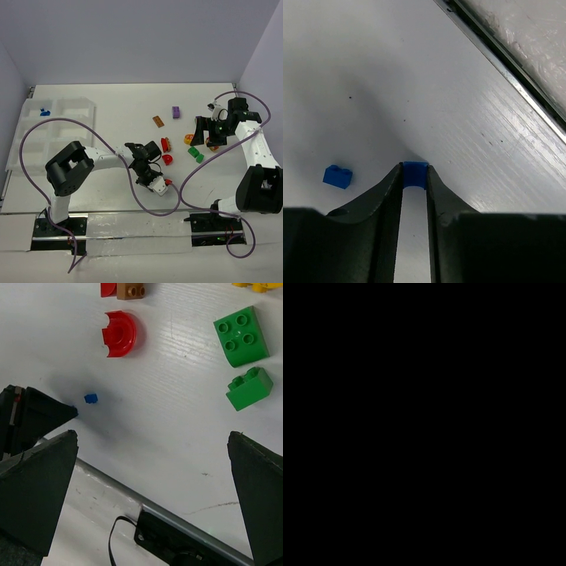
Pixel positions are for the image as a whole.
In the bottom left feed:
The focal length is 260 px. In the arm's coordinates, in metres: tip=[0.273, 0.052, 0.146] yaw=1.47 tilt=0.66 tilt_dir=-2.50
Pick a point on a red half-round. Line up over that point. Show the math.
Red half-round: pixel (121, 333)
Spot straight below the gripper: (221, 373)
Gap right in the image ≈ -0.108 m
Gap up in the image ≈ 0.033 m
Image right, in the arm's axes = (cos(yaw), sin(yaw)) = (cos(1.47), sin(1.47)) = (0.101, 0.995)
Image up, in the arm's axes = (-sin(yaw), cos(yaw)) = (-0.995, 0.101)
Move = gap right × image right + gap up × image up = -0.108 × (0.101, 0.995) + 0.033 × (-0.995, 0.101) = (-0.044, -0.104) m
New position = tip + move = (0.273, 0.052) + (-0.044, -0.104) = (0.229, -0.052) m
Length of the move = √((-0.044)² + (-0.104)²) = 0.113 m
Lined up before the move (within 0.02 m)? 0.113 ≥ 0.02, so no
